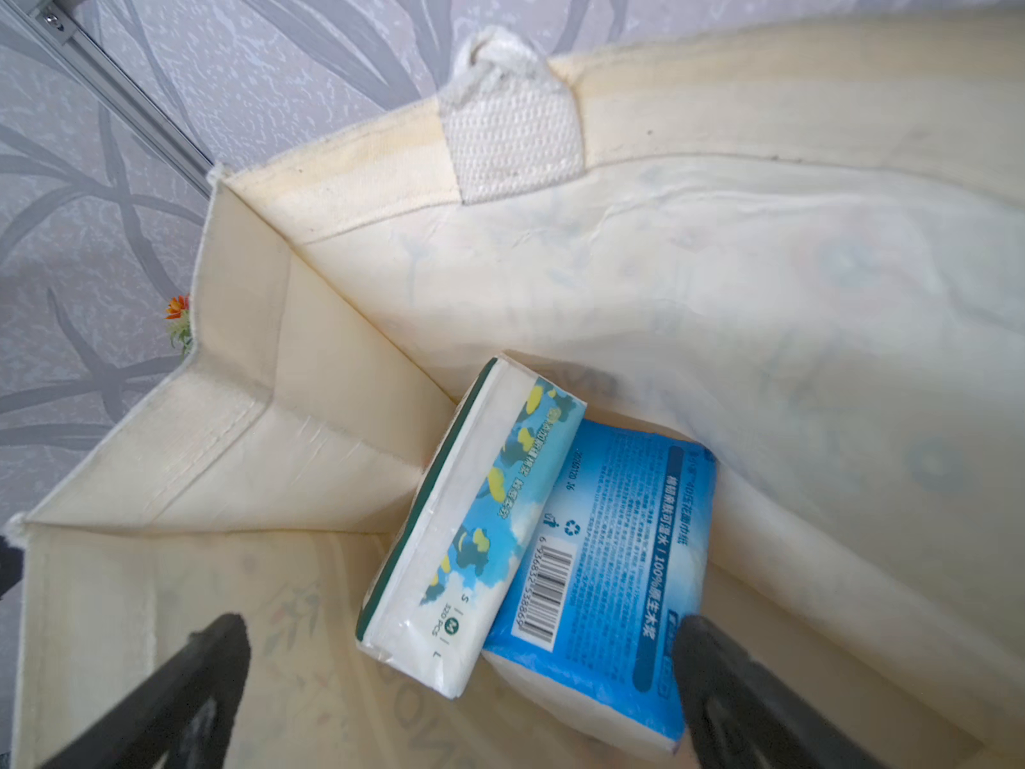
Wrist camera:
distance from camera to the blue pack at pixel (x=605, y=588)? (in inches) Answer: about 7.8 in
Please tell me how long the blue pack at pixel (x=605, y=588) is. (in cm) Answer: about 12.5 cm
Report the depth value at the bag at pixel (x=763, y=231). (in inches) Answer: about 4.5 in
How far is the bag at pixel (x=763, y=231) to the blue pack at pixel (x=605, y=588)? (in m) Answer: about 0.151 m
